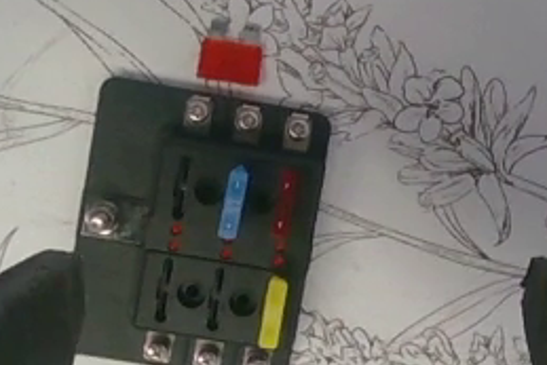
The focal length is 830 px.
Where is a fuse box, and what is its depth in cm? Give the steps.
Pixel: (203, 224)
Endpoints: (82, 209), (311, 244)
Span in pixels = √((311 − 82)² + (244 − 209)²) = 232 px
True span ≈ 7.1 cm
Distance from the camera = focal length × true span ÷ span in pixels = 830 × 7.1 ÷ 232 = 25.4 cm
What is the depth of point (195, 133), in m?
0.24
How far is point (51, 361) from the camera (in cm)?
13.2
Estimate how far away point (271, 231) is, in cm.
24.0
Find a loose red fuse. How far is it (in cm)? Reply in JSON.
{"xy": [233, 62], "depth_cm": 25.3}
